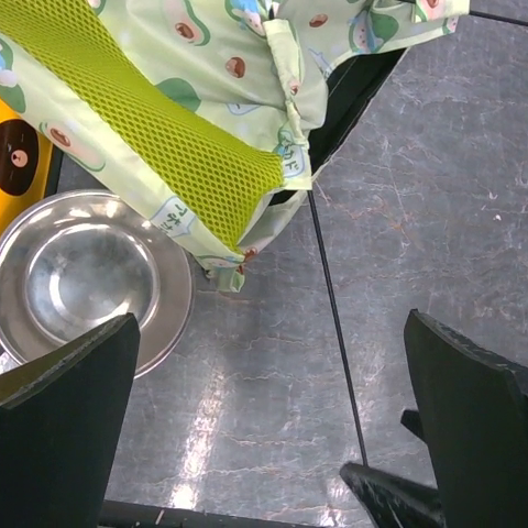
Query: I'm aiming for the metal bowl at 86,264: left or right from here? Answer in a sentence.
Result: To reach the metal bowl at 86,264, the hand has to go left.
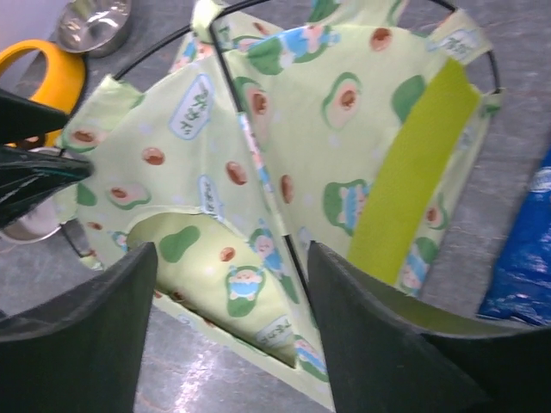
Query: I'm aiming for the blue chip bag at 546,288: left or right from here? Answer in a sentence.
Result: To reach the blue chip bag at 546,288, the hand has to go right.
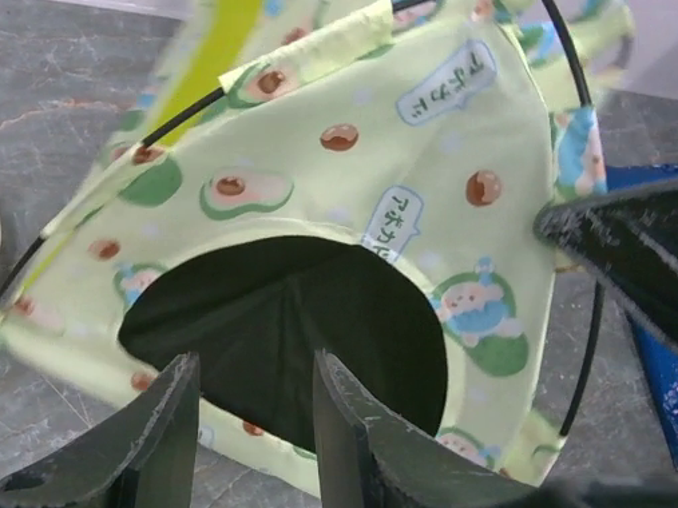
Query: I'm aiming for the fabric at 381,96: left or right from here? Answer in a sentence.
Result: To reach the fabric at 381,96, the hand has to go right.
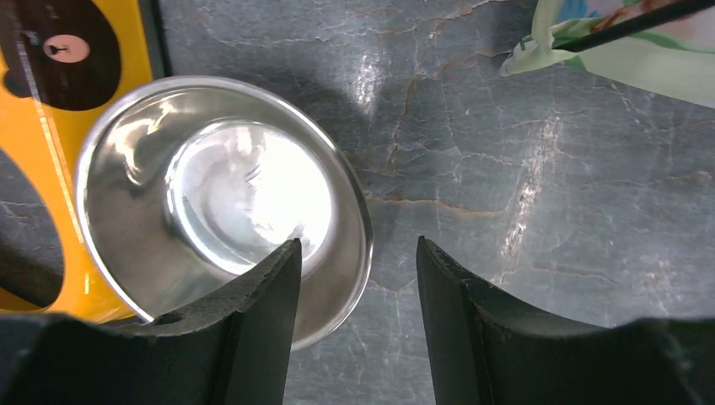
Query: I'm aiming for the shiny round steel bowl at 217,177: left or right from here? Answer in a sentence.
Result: To reach the shiny round steel bowl at 217,177, the hand has to go left.
